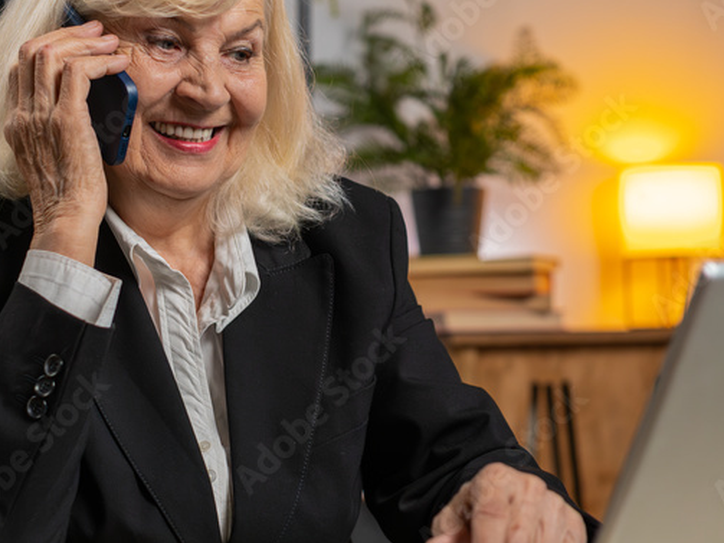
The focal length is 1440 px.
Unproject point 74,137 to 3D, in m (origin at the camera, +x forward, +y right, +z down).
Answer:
(1.43, -0.29, -0.13)

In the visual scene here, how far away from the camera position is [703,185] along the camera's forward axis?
3367 millimetres

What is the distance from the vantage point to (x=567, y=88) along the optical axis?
3.42 m

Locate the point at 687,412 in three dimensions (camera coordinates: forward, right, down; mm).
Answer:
(780, 176, 76)

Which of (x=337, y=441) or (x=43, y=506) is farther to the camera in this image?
(x=337, y=441)

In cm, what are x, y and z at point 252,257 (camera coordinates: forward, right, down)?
(159, -12, -2)

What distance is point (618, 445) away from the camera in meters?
3.00

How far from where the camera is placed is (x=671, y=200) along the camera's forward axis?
3358 mm

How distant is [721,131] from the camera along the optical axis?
366cm

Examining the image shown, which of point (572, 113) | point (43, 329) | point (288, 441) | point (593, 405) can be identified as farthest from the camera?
point (572, 113)

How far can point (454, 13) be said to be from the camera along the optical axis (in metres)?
3.44

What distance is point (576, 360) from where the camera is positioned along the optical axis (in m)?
2.98

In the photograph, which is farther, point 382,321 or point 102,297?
point 382,321

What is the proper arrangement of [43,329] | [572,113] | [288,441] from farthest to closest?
1. [572,113]
2. [288,441]
3. [43,329]

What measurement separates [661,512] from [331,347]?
0.78m

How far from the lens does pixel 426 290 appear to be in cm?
296

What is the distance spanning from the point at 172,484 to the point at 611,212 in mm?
2295

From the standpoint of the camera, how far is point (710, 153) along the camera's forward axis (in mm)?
3653

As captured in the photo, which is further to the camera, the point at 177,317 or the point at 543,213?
the point at 543,213

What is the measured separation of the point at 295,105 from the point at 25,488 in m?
0.70

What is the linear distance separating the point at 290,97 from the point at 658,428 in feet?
3.51

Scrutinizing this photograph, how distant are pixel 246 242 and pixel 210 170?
9 centimetres

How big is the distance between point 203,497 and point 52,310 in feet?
0.85
